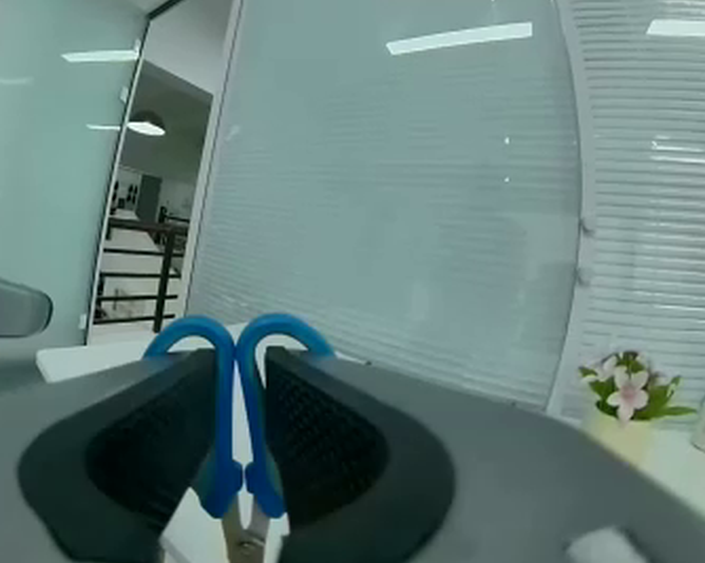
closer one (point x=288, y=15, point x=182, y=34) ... Point x=288, y=15.
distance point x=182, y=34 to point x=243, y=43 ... 1.236 metres.
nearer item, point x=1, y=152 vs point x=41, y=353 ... Point x=41, y=353.
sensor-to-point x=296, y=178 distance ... 0.910 metres.
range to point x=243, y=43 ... 0.962 metres.
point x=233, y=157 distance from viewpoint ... 1.003 metres.
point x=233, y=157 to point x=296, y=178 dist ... 0.294 metres.
